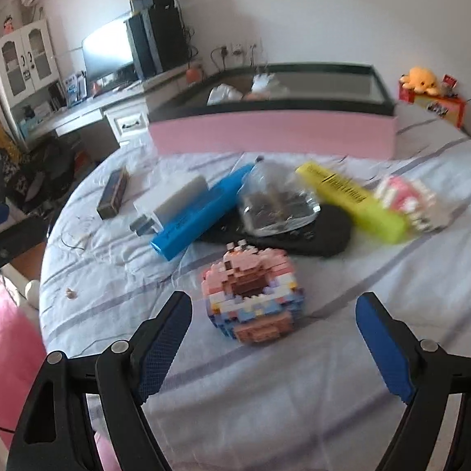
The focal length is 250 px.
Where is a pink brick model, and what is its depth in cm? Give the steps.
Location: (253, 295)
Edges: (205, 301), (296, 281)
Apparent size = sqrt((296 - 205)^2 + (301 - 281)^2) = 93 px
Physical size: about 4.6 cm
Distance = focal length * physical size / apparent size = 250 * 4.6 / 93 = 12.4 cm
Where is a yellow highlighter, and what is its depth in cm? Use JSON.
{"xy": [335, 188], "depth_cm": 18.2}
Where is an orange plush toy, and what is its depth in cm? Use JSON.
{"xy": [421, 79], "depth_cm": 84.6}
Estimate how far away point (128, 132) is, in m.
1.000
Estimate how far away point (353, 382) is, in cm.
9.7
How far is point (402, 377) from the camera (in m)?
0.061
